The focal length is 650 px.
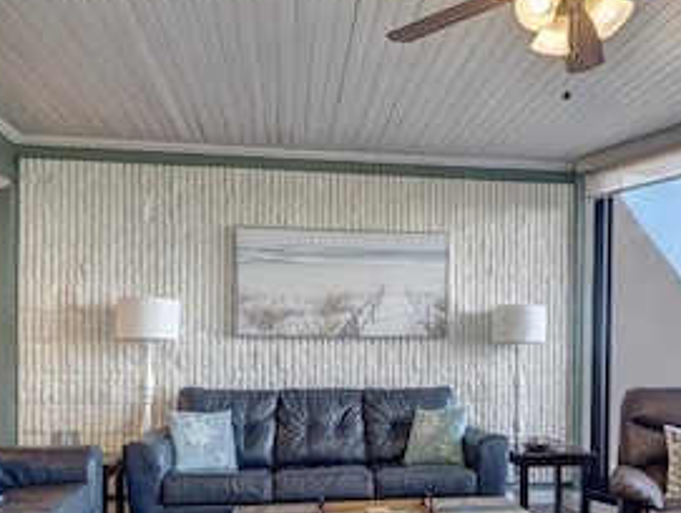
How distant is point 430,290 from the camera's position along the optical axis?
495 centimetres

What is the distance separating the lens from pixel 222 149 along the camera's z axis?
500cm

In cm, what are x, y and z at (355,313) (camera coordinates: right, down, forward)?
(13, 46, 486)

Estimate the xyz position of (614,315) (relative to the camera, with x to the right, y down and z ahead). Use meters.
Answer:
(2.20, 0.49, 5.01)

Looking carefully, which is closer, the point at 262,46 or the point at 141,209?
the point at 262,46

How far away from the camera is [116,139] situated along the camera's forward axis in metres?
4.92

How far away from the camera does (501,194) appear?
5185 mm

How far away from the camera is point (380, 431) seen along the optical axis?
4.34 metres

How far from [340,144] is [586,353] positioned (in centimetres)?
251

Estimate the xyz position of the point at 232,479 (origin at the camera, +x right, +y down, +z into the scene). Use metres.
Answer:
(-0.63, 1.33, 3.69)

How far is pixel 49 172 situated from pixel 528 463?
3.90 meters

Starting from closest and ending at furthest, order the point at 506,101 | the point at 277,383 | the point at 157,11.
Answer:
1. the point at 157,11
2. the point at 506,101
3. the point at 277,383

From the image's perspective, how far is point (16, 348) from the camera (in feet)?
15.4

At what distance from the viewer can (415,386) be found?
191 inches

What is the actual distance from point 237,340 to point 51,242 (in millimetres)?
1460

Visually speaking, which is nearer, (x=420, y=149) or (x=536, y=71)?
(x=536, y=71)

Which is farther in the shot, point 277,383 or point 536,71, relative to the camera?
point 277,383

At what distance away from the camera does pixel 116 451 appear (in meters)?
4.58

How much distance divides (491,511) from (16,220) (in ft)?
12.6

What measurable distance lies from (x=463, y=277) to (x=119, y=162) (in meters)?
2.66

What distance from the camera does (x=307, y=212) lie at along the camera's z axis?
4984 millimetres

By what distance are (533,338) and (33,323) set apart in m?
3.55

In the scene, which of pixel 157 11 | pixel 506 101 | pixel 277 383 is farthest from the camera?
pixel 277 383
